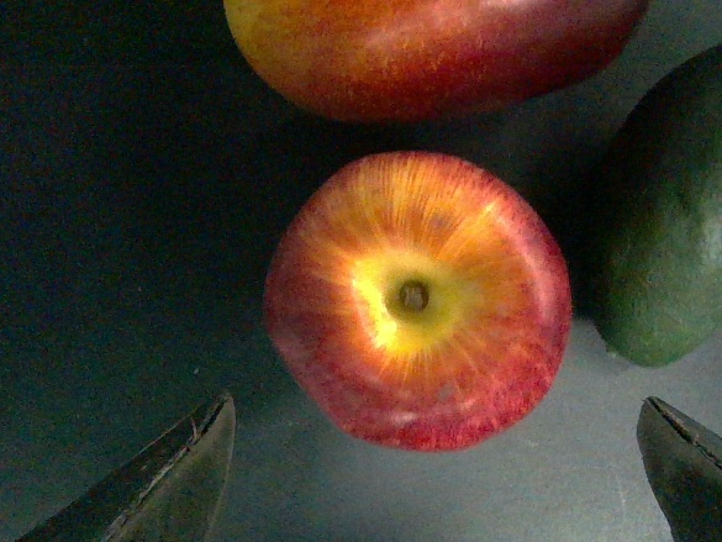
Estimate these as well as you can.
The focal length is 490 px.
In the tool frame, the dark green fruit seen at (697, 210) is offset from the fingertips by 67 mm to the right, 29 mm up and 40 mm forward.
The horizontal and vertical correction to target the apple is 3 mm to the left and 16 mm up.
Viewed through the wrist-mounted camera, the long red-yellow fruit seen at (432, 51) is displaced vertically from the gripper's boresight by 64 mm up.
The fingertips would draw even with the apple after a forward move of 19 mm.
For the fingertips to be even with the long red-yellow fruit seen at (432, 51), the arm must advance 47 mm.
